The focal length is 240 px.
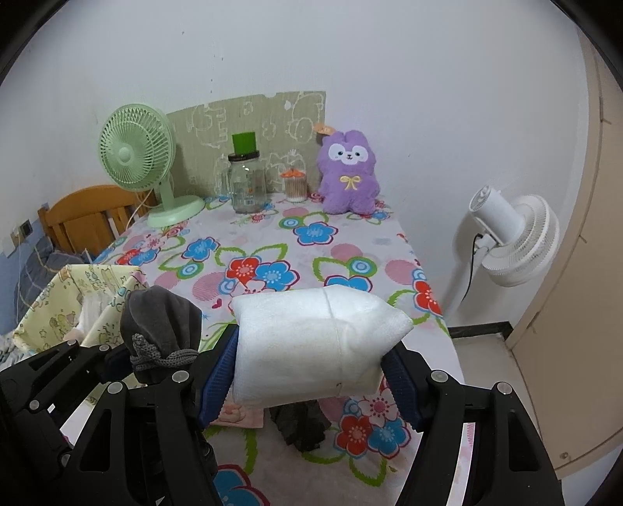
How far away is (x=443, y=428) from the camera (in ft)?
0.154

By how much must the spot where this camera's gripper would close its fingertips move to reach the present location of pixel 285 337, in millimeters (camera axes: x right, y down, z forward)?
(-12, -5, -26)

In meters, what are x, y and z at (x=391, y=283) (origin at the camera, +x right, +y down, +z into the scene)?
(0.119, 0.024, 0.335)

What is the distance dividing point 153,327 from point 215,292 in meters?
0.233

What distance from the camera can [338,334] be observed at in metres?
0.105

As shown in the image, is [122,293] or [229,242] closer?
[122,293]

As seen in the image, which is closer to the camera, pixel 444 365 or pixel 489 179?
pixel 444 365

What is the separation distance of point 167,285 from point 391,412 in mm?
361

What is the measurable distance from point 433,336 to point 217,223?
0.477 m

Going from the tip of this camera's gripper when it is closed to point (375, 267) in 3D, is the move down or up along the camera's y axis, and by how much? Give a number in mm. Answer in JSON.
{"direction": "up", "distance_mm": 36}

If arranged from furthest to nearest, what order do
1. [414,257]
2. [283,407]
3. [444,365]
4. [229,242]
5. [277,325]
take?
1. [229,242]
2. [414,257]
3. [444,365]
4. [283,407]
5. [277,325]

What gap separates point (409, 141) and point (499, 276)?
435mm

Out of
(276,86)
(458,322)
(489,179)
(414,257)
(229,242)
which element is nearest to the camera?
(414,257)

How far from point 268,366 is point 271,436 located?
136 millimetres

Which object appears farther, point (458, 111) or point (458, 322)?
point (458, 322)

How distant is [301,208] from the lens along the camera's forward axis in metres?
0.553

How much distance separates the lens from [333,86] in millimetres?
472

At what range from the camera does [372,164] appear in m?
0.510

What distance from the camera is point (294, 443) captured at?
162 mm

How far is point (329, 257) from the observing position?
1.272 ft

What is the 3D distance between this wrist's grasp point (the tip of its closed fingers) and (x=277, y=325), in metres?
0.028

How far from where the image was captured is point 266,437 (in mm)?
172

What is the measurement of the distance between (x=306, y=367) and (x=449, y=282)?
902 mm

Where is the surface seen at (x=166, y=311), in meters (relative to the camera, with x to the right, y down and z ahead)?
(-0.078, 0.025, 0.112)

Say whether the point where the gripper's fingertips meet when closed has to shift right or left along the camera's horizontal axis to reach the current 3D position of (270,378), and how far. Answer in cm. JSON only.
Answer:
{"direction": "left", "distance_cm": 1.8}

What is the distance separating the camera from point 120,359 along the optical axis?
0.097m

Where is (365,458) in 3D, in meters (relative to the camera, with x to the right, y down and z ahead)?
(0.047, 0.164, 0.152)
